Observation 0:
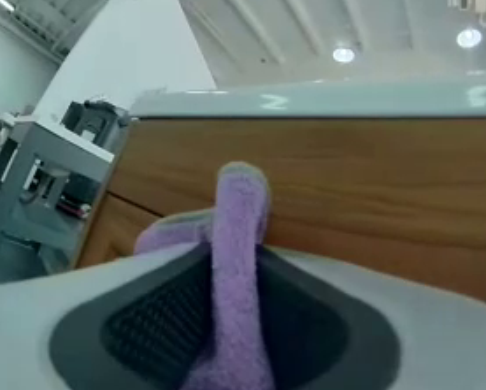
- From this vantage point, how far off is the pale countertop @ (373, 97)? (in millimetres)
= 117
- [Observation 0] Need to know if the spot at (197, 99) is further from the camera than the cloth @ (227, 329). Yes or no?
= Yes
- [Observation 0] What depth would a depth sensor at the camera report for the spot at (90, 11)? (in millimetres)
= 3009
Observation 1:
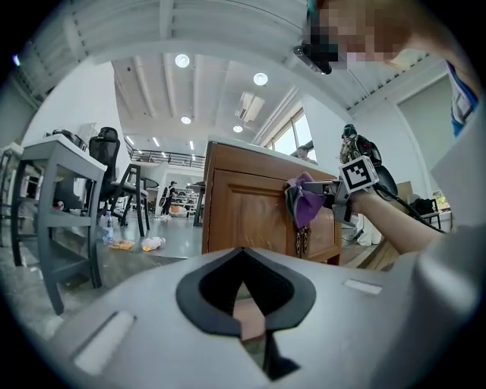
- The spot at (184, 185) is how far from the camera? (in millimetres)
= 6144
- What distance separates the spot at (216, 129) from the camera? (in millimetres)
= 6313
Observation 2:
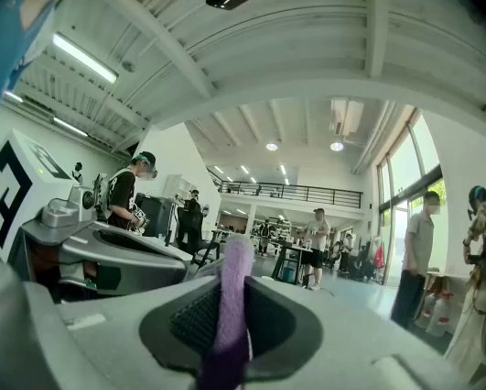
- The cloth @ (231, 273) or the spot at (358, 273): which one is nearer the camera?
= cloth @ (231, 273)
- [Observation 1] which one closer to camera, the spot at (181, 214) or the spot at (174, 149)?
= spot at (181, 214)
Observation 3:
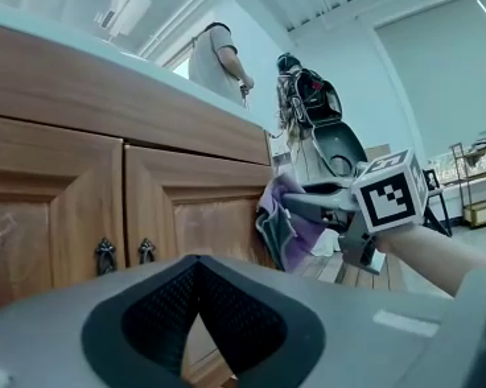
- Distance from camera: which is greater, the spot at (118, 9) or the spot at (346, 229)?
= spot at (118, 9)
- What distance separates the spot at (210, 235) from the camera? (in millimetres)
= 229
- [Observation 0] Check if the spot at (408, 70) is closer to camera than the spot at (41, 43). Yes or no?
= No
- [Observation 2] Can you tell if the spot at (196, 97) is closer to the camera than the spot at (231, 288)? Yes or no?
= No
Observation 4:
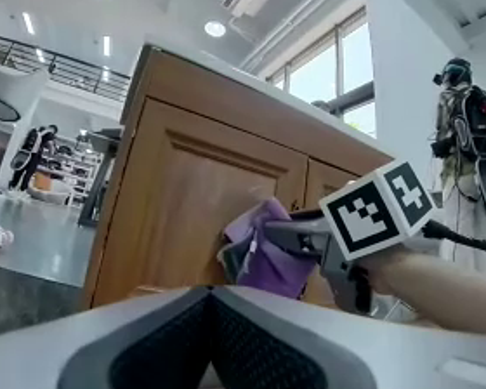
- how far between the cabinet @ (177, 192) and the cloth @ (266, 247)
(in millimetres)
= 140
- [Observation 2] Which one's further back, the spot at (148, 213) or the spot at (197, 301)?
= spot at (148, 213)
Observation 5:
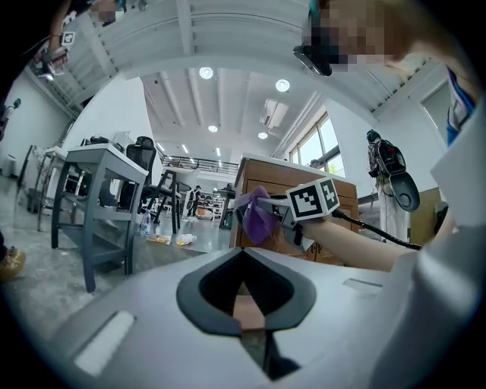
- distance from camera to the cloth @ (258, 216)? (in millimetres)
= 331
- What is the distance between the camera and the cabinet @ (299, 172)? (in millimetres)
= 413
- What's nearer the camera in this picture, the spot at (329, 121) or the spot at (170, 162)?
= spot at (329, 121)
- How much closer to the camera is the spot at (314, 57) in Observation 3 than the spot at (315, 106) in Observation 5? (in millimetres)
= 1219
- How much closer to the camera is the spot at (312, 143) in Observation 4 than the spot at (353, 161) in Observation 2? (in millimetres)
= 5300
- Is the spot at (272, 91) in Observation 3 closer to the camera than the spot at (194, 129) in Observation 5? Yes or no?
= Yes
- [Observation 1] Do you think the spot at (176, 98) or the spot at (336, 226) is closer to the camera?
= spot at (336, 226)
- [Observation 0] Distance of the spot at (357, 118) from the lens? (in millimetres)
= 120
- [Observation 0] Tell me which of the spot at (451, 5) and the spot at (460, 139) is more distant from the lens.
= spot at (451, 5)
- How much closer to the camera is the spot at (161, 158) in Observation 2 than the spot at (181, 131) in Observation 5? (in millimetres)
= 3141
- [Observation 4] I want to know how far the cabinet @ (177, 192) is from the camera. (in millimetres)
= 331
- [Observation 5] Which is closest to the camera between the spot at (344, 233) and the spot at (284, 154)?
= spot at (344, 233)
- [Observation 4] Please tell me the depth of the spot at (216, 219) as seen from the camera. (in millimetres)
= 357
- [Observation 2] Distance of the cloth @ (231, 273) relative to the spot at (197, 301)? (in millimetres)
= 32
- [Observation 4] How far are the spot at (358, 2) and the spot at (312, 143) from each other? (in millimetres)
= 5444
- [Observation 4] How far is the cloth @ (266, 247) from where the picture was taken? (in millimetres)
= 358
